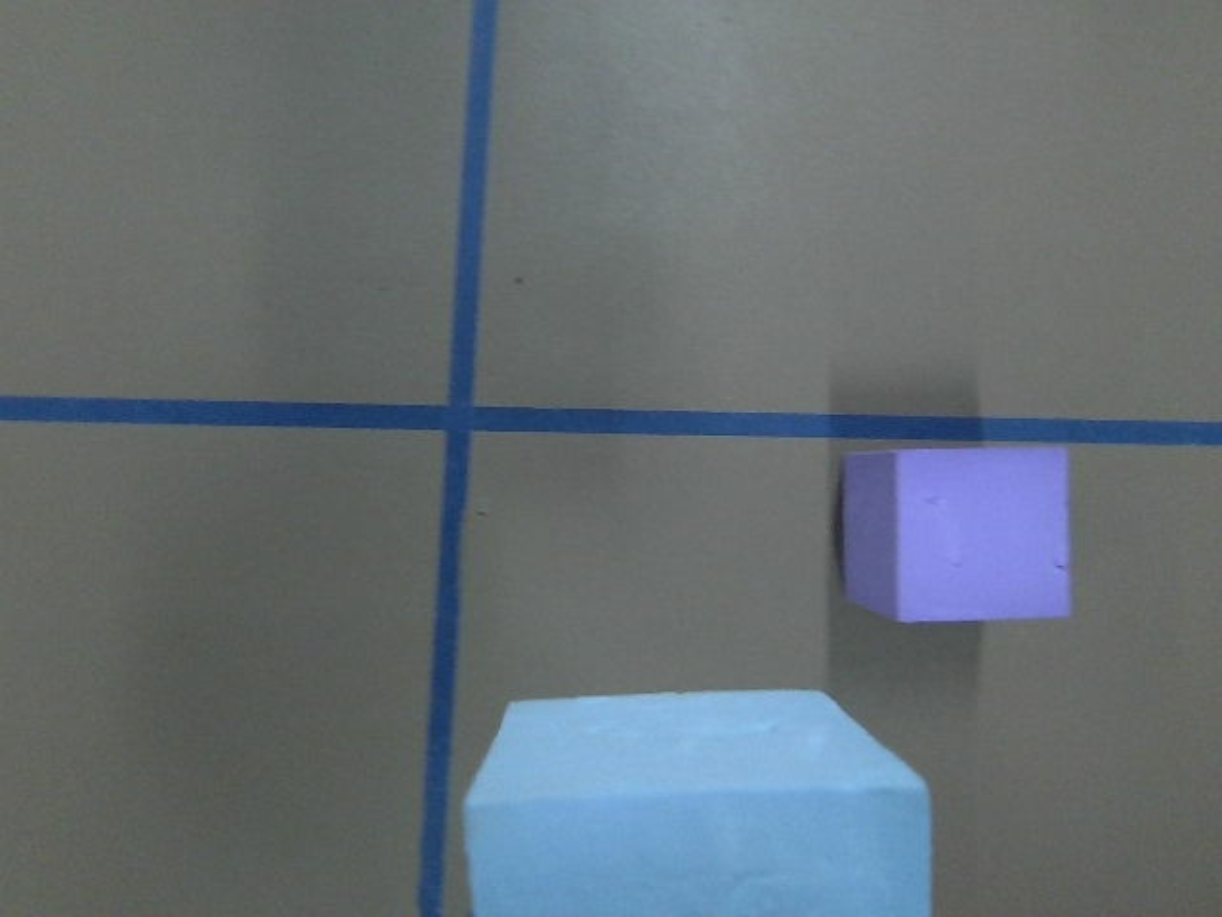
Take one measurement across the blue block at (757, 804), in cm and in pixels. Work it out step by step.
Actual size ≈ 6.6 cm
Edge pixels: (466, 804), (928, 804)
Apparent size = 928 - 466 = 462 px
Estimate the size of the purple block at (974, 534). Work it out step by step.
Actual size ≈ 8.1 cm
Edge pixels: (844, 536), (1067, 533)
Apparent size = √((1067 - 844)² + (536 - 533)²) = 223 px
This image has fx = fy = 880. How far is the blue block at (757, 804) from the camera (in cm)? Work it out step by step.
Distance from the camera = focal length × actual size / apparent size = 880 × 6.6 / 462 = 12.6 cm
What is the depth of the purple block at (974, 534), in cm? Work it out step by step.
Distance from the camera = focal length × actual size / apparent size = 880 × 8.1 / 223 = 32.0 cm
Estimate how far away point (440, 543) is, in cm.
35.4
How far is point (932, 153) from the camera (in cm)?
37.0
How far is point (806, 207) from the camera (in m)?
0.366
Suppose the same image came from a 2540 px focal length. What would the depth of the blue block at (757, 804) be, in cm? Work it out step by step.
Distance from the camera = focal length × actual size / apparent size = 2540 × 6.6 / 462 = 36.3 cm
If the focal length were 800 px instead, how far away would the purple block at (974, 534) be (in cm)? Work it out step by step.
Distance from the camera = focal length × actual size / apparent size = 800 × 8.1 / 223 = 29.1 cm
